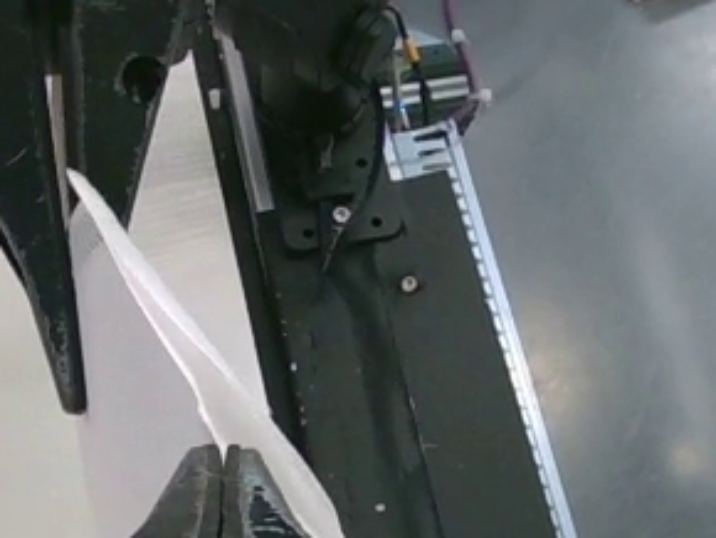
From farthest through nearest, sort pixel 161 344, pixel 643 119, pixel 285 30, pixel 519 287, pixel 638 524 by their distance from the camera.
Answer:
pixel 643 119 > pixel 519 287 > pixel 638 524 > pixel 285 30 > pixel 161 344

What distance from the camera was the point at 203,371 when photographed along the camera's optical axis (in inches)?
6.29

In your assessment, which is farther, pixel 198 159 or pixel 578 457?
pixel 198 159

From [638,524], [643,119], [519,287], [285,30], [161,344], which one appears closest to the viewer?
[161,344]

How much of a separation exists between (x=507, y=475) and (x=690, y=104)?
267 mm

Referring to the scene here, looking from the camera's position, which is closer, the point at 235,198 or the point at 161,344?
the point at 161,344

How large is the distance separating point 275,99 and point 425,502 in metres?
0.24

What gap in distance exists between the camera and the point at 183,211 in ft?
1.87

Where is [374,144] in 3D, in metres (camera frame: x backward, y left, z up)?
(-0.580, -0.008, 0.072)

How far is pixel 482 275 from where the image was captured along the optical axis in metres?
0.57

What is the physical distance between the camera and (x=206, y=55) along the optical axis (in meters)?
0.62

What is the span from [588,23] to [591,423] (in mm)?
265

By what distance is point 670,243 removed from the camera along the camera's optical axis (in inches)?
23.18

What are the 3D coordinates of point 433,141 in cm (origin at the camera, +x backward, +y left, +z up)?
(-60.2, -4.4, 7.6)

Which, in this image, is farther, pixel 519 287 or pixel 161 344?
pixel 519 287

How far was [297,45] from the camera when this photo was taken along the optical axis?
0.48 meters

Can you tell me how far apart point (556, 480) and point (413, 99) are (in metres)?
0.24

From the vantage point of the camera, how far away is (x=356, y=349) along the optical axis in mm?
540

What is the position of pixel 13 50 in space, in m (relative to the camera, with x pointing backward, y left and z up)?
(-0.156, 0.057, 0.036)

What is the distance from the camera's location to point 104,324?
0.18m

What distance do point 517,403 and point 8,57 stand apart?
1.369 ft

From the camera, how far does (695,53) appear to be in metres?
0.65

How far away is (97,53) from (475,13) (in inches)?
20.21
